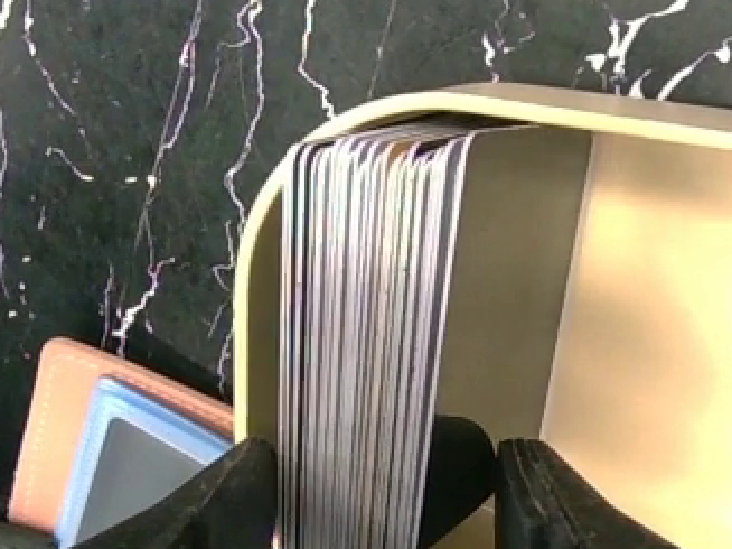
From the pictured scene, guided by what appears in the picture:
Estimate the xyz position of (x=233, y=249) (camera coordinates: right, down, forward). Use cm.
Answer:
(-3.0, -0.5, 20.5)

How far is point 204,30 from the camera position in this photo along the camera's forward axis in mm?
192

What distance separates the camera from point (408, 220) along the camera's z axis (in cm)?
11.3

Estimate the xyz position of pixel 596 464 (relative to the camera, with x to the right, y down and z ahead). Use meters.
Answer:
(0.046, 0.038, 0.172)

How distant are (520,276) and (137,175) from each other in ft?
0.34

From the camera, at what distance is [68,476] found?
22.5 cm

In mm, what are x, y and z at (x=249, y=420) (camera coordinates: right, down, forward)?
(-18, 23, 140)

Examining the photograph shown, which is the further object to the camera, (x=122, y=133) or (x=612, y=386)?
(x=122, y=133)

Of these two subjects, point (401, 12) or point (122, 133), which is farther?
point (122, 133)

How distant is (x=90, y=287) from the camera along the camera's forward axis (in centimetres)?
22.2

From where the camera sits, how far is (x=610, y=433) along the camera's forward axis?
6.66 inches

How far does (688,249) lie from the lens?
15.7cm

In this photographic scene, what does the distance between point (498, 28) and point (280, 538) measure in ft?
0.33

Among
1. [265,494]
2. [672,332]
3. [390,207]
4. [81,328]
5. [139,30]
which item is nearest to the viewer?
[390,207]

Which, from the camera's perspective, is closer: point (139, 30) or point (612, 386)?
point (612, 386)

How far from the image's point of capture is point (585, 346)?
168 millimetres

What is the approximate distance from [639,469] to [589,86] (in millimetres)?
74

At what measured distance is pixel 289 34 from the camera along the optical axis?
0.609 feet

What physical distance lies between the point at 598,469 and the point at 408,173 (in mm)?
89

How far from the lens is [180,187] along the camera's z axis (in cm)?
20.5

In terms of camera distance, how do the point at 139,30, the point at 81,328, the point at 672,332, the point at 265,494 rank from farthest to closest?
the point at 81,328, the point at 139,30, the point at 672,332, the point at 265,494

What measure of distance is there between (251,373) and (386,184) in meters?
0.04

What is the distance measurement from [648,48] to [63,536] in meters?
0.18
